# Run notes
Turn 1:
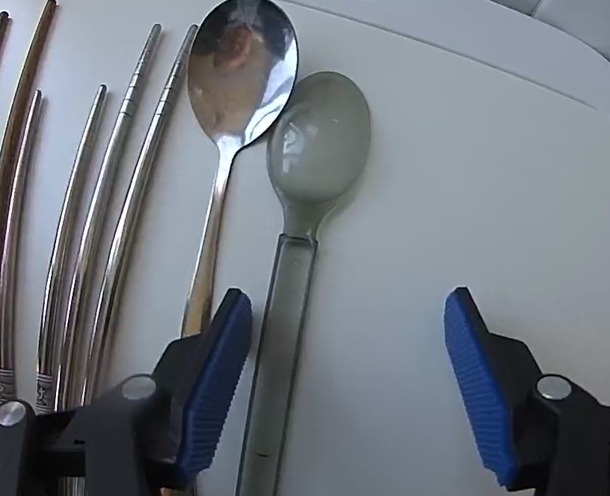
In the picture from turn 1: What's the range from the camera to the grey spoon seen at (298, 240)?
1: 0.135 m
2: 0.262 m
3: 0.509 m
1
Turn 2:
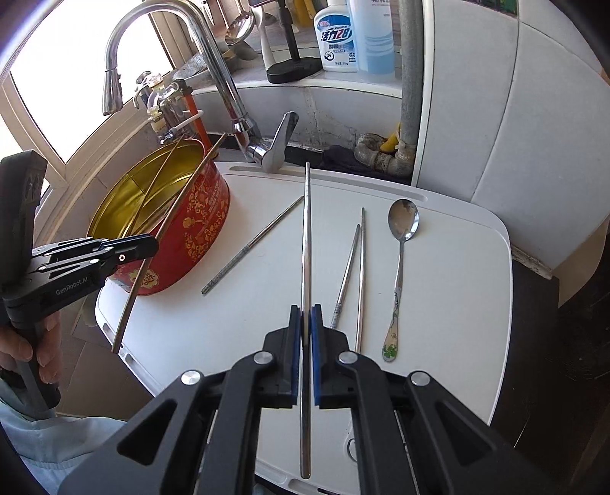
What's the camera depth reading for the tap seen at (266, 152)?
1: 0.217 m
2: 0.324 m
2
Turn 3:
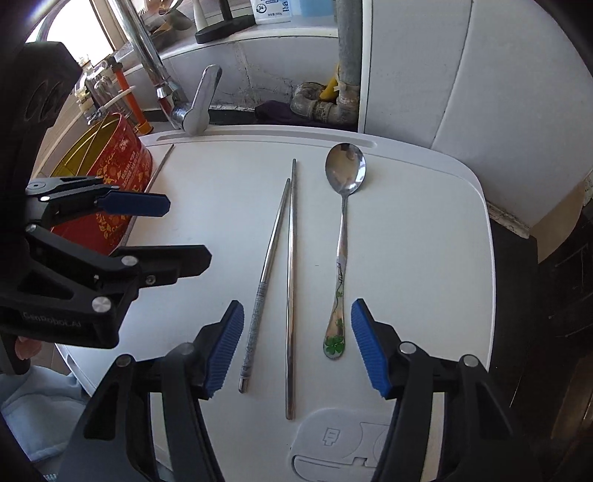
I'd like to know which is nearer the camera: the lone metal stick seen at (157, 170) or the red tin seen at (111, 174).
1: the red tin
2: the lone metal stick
1
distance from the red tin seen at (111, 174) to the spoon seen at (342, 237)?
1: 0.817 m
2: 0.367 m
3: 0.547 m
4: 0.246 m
4
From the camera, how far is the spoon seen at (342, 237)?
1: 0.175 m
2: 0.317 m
1
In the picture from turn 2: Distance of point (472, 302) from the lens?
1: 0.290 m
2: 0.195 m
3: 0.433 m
2
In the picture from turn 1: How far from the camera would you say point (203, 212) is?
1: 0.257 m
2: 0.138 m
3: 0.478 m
2
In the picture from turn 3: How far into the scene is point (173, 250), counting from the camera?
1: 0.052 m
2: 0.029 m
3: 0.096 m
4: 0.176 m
3
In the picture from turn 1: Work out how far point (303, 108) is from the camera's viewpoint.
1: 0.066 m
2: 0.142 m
2
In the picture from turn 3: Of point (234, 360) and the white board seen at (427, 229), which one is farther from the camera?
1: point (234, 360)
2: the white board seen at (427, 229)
2
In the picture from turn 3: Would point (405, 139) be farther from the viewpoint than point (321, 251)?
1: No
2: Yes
2
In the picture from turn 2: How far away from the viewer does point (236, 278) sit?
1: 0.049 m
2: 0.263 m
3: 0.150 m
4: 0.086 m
2
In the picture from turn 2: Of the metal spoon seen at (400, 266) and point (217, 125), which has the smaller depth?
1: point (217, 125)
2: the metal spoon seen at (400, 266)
2
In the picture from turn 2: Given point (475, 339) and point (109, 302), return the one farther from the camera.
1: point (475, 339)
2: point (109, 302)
2
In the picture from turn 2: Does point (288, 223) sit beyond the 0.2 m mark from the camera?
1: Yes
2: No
1
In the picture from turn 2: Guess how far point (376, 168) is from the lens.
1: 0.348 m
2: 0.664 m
1
